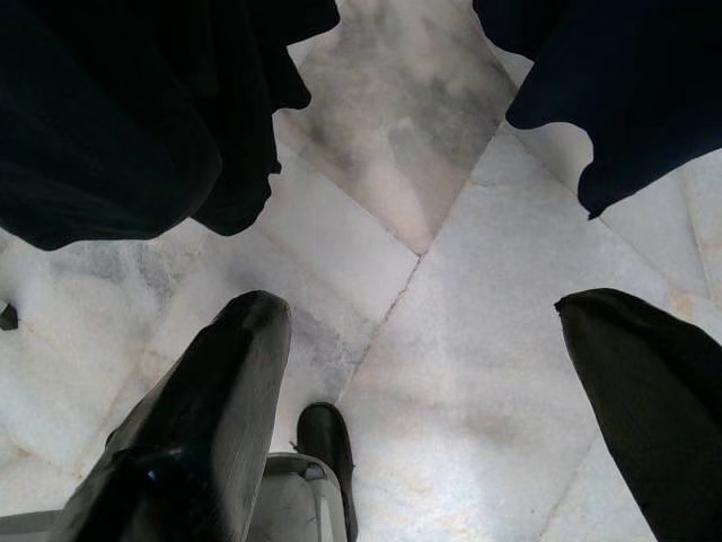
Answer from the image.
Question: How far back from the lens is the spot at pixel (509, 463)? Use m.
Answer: 0.619 m.

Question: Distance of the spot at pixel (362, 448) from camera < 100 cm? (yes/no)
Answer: Yes.

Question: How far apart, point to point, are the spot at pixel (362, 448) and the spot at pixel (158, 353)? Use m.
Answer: 0.323 m.

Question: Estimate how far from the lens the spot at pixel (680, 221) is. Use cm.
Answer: 65.5 cm.

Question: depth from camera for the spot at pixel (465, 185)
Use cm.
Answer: 66.6 cm.

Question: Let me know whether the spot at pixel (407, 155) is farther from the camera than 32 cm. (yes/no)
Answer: Yes.

